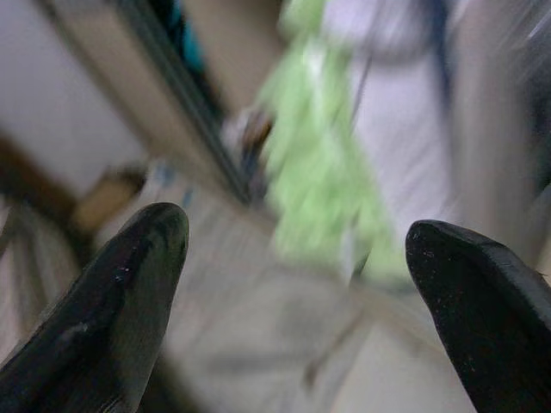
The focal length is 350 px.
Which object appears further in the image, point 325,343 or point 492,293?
point 325,343

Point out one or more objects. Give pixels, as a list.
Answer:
- green cloth (323, 173)

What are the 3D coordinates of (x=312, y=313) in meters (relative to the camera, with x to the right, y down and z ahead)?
(0.090, 0.269, 0.882)

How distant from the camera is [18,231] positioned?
825 millimetres

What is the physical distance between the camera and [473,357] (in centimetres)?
7.4

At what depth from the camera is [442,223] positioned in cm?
9.1

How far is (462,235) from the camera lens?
0.080 metres

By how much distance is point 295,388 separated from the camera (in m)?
0.805

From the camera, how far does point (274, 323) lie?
90.5cm

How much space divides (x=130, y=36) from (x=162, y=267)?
38.08 inches

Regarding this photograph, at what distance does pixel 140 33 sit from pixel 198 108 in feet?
0.721

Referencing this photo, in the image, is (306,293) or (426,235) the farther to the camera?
(306,293)

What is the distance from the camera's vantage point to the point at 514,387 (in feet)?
0.205

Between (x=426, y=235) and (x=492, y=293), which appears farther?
(x=426, y=235)

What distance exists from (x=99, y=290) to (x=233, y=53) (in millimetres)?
953

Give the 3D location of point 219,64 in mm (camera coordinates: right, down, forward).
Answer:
(-151, -374, 913)

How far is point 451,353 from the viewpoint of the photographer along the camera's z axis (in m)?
0.082
